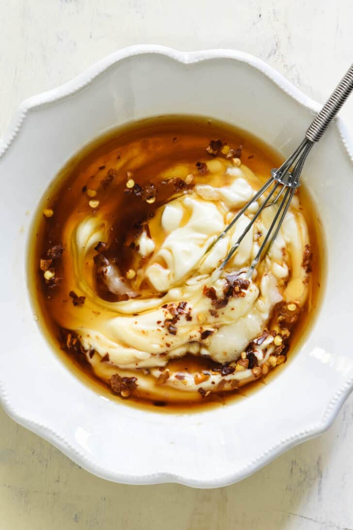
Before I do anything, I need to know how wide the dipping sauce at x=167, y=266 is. The real width of the dipping sauce at x=167, y=266 is roughly 0.122m.
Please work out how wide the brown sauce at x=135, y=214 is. Edge to edge, the brown sauce at x=135, y=214 spans 0.122m.
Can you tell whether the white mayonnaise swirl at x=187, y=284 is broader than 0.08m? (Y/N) Y.
